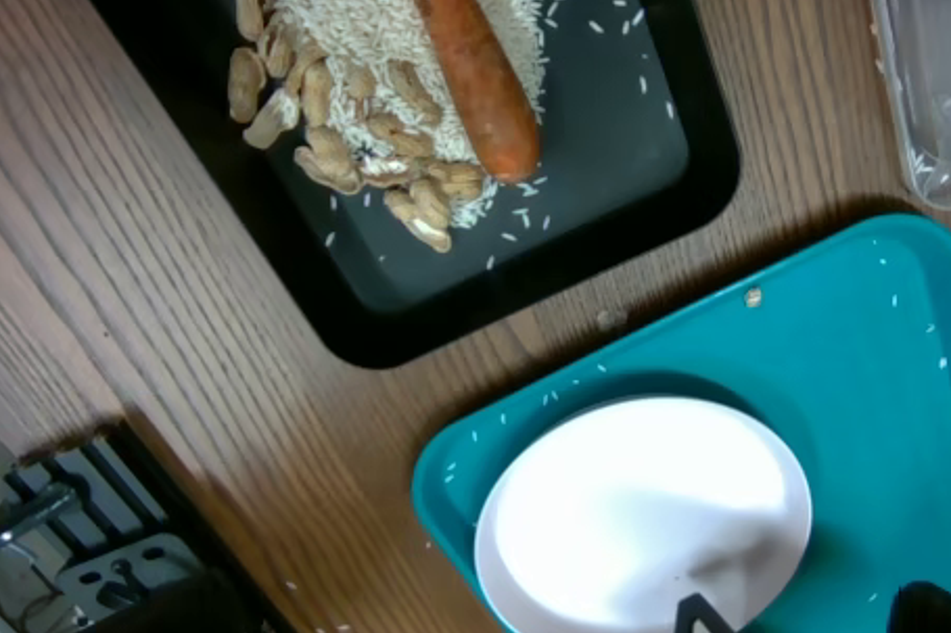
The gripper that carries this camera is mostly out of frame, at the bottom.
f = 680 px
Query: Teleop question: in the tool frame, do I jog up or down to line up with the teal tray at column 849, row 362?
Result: Down.
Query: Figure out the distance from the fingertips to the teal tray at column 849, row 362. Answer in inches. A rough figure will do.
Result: Approximately 12 in.
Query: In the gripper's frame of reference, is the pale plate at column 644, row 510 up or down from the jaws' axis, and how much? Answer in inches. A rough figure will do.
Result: 7 in down.
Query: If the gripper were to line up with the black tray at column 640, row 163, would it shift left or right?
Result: Right.
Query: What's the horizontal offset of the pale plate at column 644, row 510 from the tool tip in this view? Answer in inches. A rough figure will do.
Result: 2 in right.
